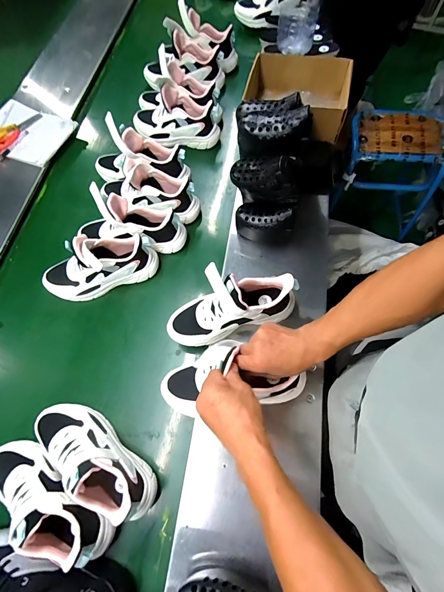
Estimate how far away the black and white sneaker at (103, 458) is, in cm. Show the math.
Opposite edges: (44, 409), (142, 516)
Actual size across the line of sight ≈ 25.1 cm
Apparent size = sqrt((142 - 44)^2 + (516 - 409)^2) = 145 px
Focal length ≈ 290 px
Depth = focal length * actual size / apparent size = 290 * 25.1 / 145 = 50.2 cm
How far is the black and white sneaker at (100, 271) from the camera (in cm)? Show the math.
Opposite edges: (43, 287), (152, 248)
Actual size across the line of sight ≈ 25.9 cm
Apparent size = sqrt((152 - 43)^2 + (287 - 248)^2) = 116 px
Depth = focal length * actual size / apparent size = 290 * 25.9 / 116 = 64.8 cm
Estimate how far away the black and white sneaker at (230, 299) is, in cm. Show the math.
Opposite edges: (166, 323), (296, 280)
Actual size across the line of sight ≈ 25.5 cm
Apparent size = sqrt((296 - 166)^2 + (323 - 280)^2) = 137 px
Depth = focal length * actual size / apparent size = 290 * 25.5 / 137 = 54.0 cm
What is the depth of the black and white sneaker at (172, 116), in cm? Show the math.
Opposite edges: (138, 110), (216, 144)
Actual size across the line of sight ≈ 24.1 cm
Apparent size = sqrt((216 - 138)^2 + (144 - 110)^2) = 85 px
Depth = focal length * actual size / apparent size = 290 * 24.1 / 85 = 82.2 cm
